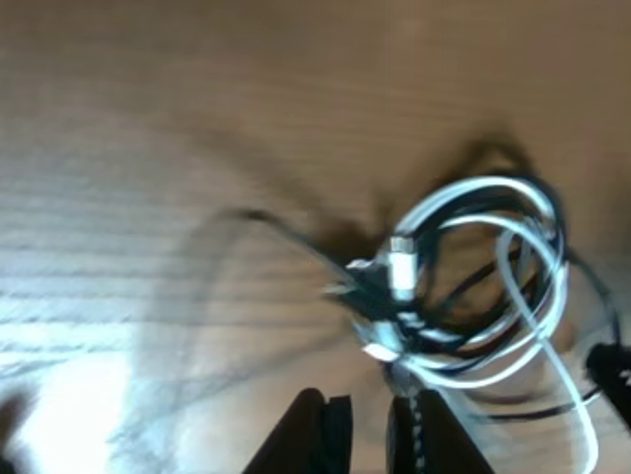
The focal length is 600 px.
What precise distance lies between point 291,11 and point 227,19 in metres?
0.023

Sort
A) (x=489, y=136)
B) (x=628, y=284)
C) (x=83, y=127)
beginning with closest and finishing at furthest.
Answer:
(x=83, y=127) < (x=489, y=136) < (x=628, y=284)

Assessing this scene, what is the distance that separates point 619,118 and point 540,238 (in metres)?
0.082

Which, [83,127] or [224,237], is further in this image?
[224,237]

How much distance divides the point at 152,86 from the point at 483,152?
0.143 meters

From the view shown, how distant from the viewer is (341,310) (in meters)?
0.252

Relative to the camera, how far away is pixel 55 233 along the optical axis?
19.9 cm

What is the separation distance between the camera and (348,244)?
244 millimetres

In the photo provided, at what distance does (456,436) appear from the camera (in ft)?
0.245

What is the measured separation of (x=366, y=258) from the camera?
250mm

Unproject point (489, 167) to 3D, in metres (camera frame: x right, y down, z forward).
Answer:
(0.079, -0.031, 0.263)

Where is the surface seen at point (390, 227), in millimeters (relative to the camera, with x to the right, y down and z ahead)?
(32, -4, 250)

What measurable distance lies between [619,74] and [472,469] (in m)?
0.273

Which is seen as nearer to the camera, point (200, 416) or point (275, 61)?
point (275, 61)

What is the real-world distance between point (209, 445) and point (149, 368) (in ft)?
0.144

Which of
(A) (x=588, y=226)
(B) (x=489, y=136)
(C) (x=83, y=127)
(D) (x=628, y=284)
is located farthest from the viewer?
(D) (x=628, y=284)

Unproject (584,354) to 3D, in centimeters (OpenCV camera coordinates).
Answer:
(15.3, 6.7, 32.8)

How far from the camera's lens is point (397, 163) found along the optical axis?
0.796 ft

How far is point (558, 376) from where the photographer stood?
323 millimetres

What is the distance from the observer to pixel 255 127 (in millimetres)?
215

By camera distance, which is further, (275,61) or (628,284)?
(628,284)

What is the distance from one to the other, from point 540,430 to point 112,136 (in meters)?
0.273

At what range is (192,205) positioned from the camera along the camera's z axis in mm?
214
